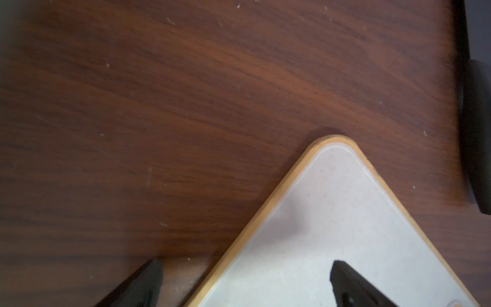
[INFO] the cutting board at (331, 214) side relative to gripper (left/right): right
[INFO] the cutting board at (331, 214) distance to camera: 12.2 cm
